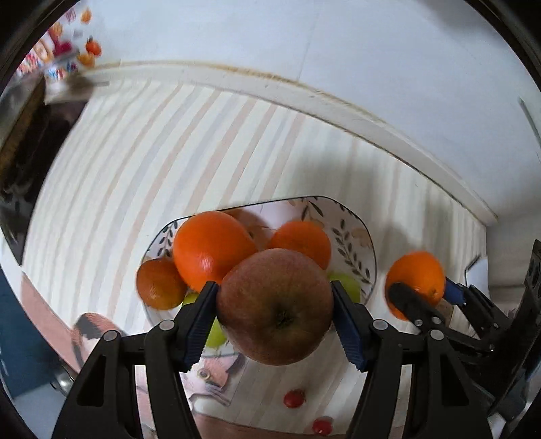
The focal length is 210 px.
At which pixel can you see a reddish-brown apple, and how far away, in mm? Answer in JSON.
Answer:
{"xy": [276, 305], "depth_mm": 83}

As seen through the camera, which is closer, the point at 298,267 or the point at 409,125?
the point at 298,267

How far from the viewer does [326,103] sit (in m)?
0.255

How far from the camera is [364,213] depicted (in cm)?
26.8

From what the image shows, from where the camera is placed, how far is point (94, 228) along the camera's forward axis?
0.220 m

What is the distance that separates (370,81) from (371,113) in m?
0.060

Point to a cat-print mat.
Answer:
(94, 324)

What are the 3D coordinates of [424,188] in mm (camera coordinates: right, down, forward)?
(273, -72, 292)

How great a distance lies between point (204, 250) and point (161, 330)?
3.78 inches

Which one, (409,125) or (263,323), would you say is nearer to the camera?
(263,323)

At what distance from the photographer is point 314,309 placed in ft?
0.281

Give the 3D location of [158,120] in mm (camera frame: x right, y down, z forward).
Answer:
(-182, -175, 261)

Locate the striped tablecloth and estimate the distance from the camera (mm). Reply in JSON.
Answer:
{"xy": [152, 162], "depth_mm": 248}

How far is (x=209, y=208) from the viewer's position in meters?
0.246

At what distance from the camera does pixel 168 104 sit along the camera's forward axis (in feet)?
0.880

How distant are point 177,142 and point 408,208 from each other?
0.369 metres

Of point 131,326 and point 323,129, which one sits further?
point 323,129

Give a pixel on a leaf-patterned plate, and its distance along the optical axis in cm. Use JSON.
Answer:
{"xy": [355, 232], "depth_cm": 23.8}

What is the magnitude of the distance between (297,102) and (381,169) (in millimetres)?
168

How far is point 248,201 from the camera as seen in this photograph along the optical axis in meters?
0.253

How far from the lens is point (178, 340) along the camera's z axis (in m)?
0.065
